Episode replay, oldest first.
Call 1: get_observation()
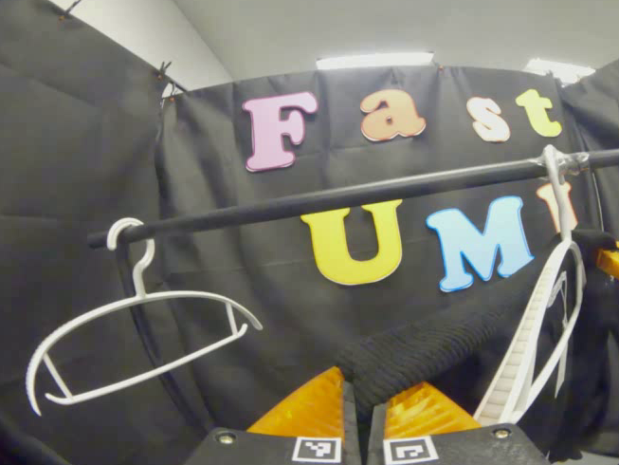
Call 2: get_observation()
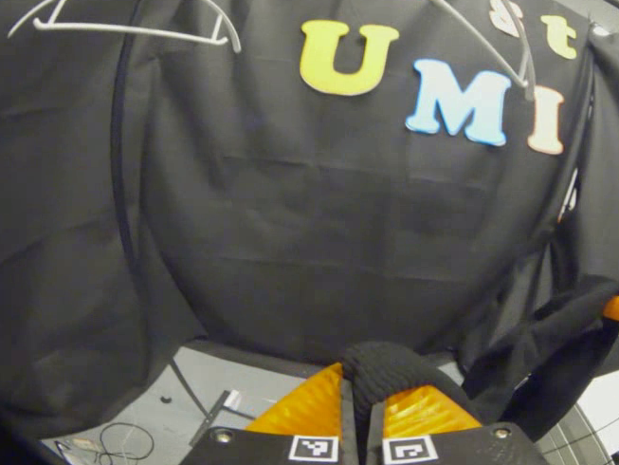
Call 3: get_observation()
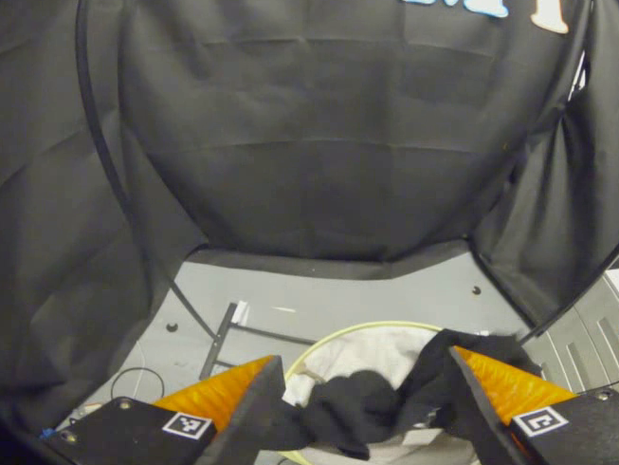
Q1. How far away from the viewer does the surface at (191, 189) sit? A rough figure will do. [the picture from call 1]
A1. 987 mm

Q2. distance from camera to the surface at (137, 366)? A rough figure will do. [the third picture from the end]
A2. 679 mm

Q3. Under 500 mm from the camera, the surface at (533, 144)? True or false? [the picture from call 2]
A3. false

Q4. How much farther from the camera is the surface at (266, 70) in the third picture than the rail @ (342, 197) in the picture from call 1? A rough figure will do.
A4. 522 mm

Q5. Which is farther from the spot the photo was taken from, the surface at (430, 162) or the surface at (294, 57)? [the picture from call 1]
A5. the surface at (294, 57)

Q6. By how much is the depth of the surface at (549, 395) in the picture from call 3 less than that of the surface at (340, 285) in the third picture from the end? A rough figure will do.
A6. 841 mm

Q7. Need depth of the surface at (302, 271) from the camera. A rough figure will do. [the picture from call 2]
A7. 1028 mm

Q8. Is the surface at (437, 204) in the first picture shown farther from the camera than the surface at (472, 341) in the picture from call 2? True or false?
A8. false

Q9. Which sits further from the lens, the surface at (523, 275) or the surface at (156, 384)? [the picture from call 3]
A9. the surface at (523, 275)

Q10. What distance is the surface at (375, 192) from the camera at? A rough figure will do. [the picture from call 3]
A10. 985 mm

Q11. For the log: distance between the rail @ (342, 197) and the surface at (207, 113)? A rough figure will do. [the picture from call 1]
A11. 1001 mm

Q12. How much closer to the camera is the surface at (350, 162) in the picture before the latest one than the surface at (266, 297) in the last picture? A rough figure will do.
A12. 203 mm

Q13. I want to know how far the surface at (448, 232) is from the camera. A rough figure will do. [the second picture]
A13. 954 mm

